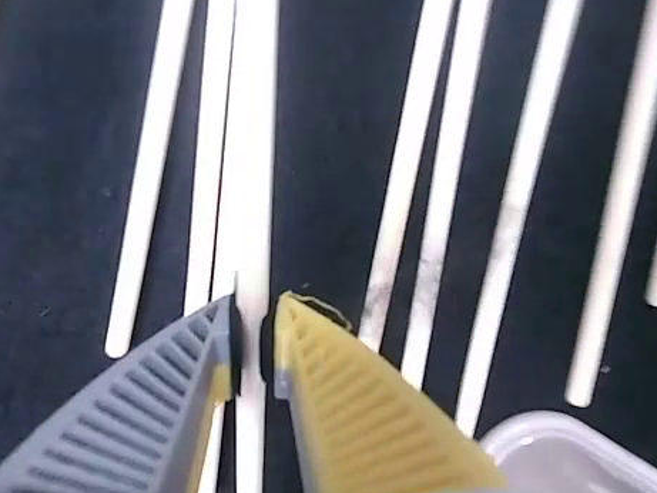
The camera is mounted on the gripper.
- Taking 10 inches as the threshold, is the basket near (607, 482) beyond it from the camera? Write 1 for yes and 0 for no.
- 0
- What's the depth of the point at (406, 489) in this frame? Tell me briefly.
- In this image, the depth of the point at (406, 489) is roughly 3.4 inches.
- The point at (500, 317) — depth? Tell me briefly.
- In this image, the depth of the point at (500, 317) is roughly 6.7 inches.
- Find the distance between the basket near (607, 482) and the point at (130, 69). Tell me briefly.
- The Euclidean distance from the basket near (607, 482) to the point at (130, 69) measures 6.4 inches.
